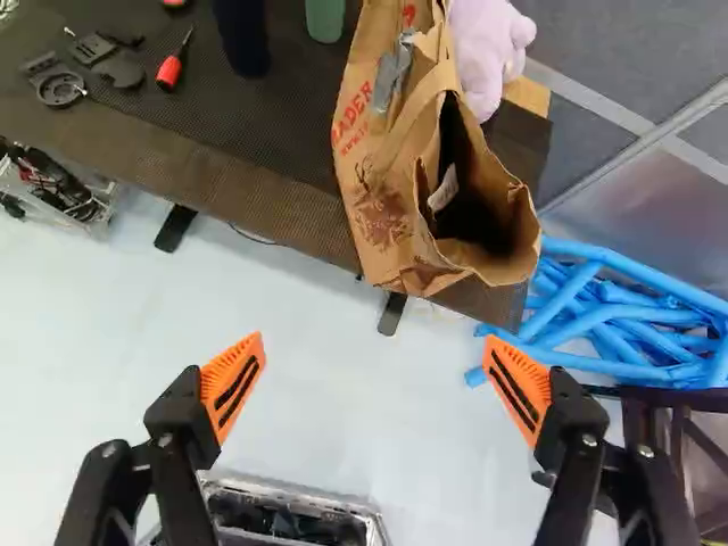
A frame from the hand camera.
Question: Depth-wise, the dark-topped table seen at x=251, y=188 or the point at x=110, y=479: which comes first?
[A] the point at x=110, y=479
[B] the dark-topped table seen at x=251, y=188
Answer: A

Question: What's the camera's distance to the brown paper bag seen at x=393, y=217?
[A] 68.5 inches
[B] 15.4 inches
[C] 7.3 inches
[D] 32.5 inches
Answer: B

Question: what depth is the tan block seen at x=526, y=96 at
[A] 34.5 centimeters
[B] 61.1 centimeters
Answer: B

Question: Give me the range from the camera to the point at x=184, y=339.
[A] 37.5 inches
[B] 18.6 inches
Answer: A

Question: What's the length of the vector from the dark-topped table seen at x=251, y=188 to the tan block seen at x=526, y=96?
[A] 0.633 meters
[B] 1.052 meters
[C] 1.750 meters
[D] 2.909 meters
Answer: A

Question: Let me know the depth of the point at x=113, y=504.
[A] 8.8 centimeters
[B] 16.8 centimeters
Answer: A

